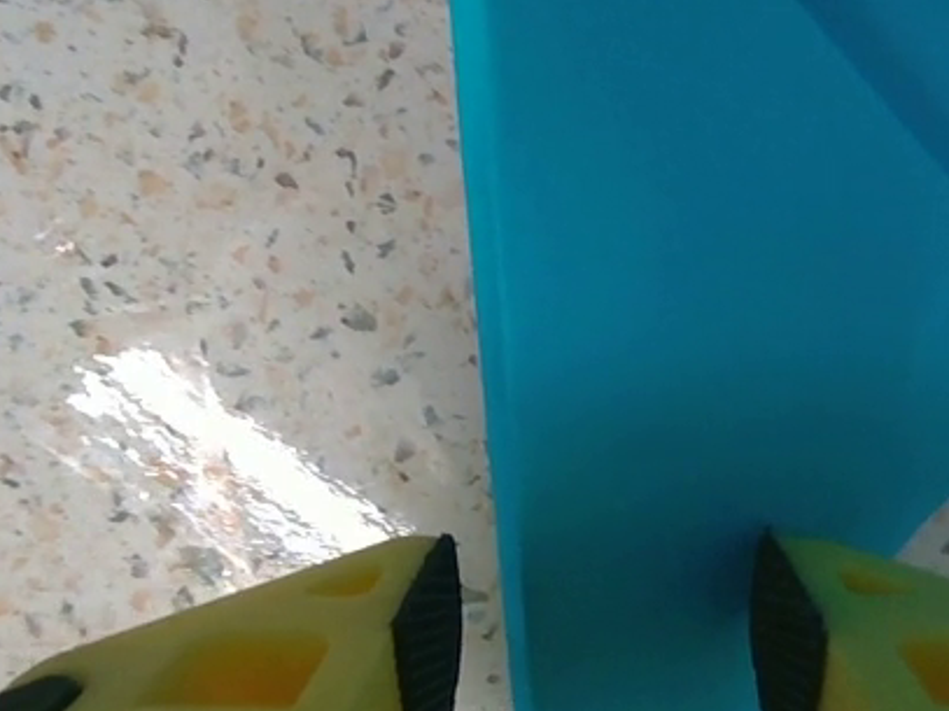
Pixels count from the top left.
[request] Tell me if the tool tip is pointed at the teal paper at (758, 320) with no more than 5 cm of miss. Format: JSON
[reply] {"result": true}
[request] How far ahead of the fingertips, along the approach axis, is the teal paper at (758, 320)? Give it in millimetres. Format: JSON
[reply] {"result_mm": 19}
